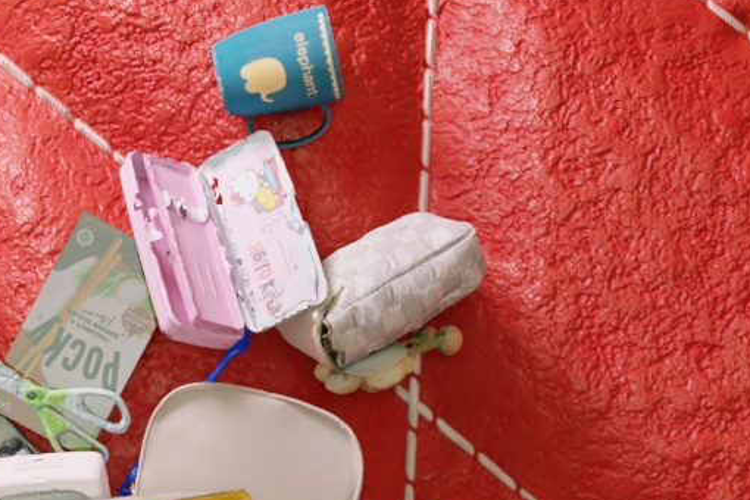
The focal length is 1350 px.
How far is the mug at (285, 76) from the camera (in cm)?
117.8
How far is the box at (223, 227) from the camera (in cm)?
113.4
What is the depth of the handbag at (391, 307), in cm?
113.5
